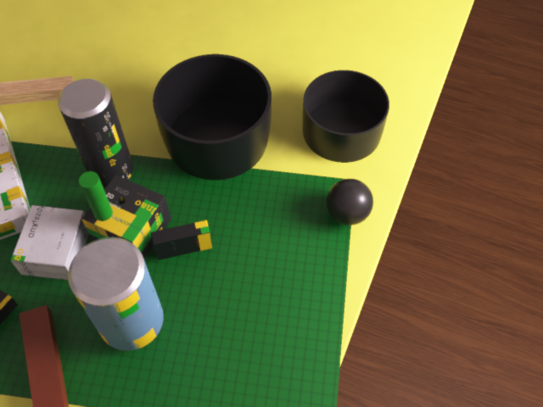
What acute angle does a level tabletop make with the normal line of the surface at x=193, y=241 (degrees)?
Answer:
0 deg.
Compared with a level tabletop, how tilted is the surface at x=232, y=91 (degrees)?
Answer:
84 deg.
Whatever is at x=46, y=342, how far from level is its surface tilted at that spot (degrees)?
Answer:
0 deg.
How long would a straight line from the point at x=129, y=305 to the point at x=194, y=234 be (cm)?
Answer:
13.3 centimeters.
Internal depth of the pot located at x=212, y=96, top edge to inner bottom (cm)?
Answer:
7.1 centimeters.
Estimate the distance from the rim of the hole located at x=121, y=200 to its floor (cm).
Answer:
0.7 centimeters.
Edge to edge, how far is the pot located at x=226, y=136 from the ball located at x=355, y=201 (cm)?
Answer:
9.6 centimeters.
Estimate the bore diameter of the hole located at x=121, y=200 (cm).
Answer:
0.9 centimeters.
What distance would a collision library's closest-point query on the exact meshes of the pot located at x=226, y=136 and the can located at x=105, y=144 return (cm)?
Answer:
4.0 centimeters.
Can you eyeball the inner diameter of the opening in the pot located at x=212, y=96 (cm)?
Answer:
12.5 centimeters.
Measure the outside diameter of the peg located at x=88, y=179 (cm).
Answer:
1.9 centimeters.
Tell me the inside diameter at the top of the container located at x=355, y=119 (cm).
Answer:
9.6 centimeters.
